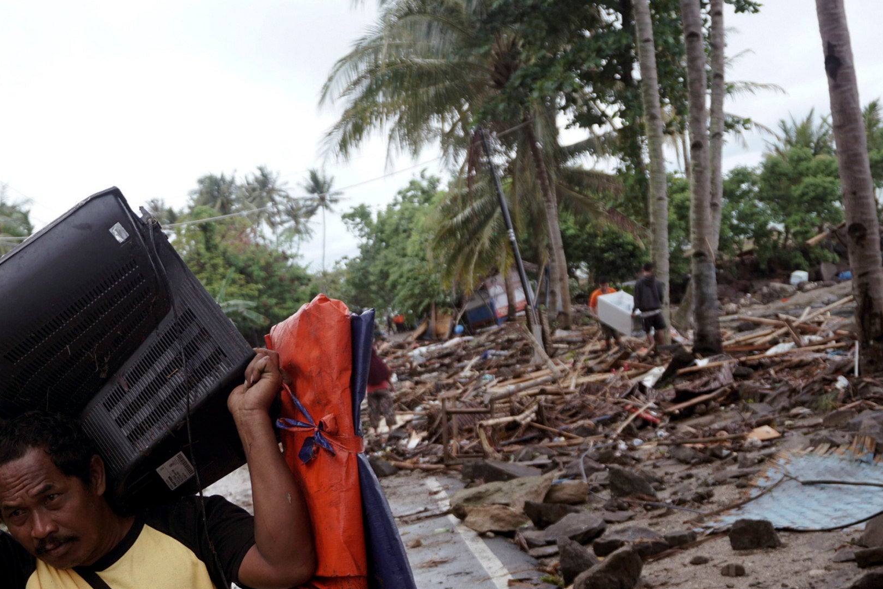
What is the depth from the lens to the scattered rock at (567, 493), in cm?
801.6
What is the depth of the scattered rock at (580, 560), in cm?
563.3
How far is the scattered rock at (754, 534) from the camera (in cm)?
561.7
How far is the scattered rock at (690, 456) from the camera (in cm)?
926.6
